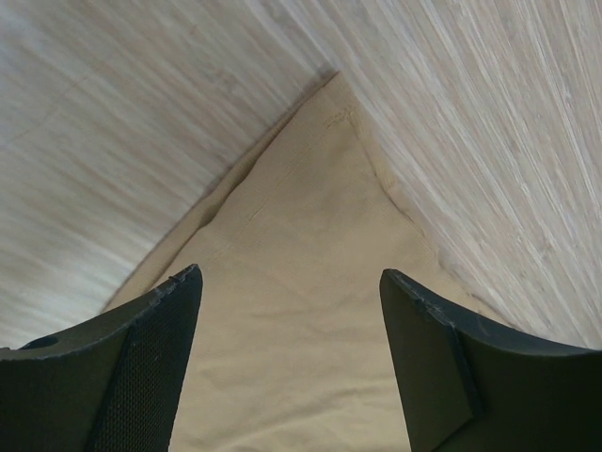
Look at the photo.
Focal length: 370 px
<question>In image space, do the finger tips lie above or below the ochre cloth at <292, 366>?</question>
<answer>above</answer>
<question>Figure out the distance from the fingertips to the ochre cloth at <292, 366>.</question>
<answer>approx. 4.0 inches</answer>
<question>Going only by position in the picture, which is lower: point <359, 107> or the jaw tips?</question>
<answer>the jaw tips</answer>
